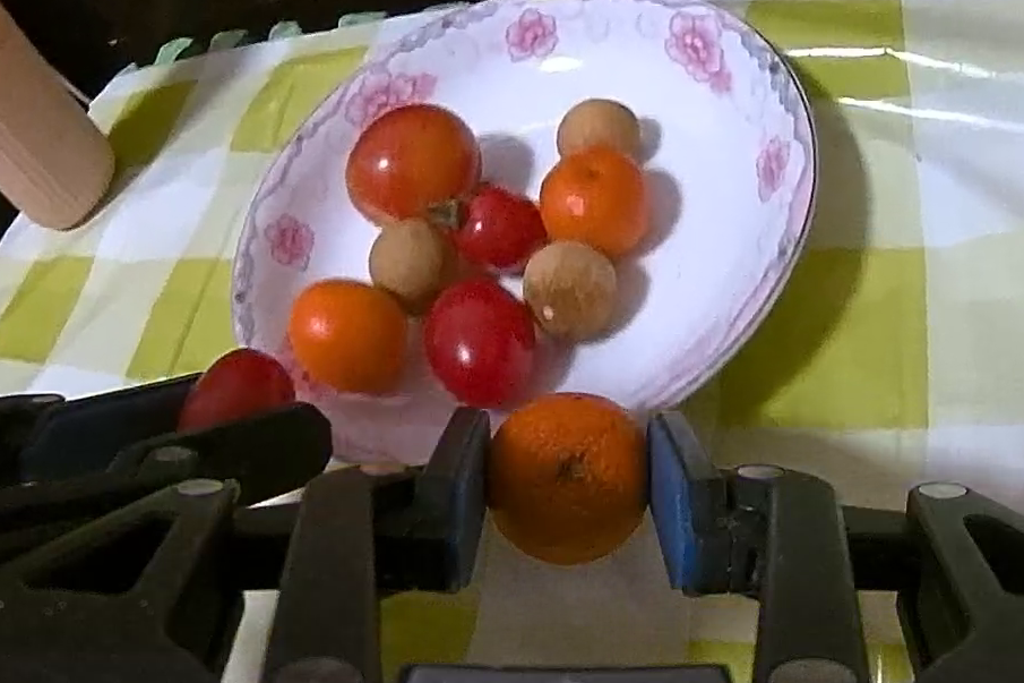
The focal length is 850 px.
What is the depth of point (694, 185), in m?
0.256
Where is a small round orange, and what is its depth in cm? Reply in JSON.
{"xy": [570, 474], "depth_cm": 13.0}
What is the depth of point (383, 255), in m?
0.243
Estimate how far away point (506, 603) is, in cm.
20.5
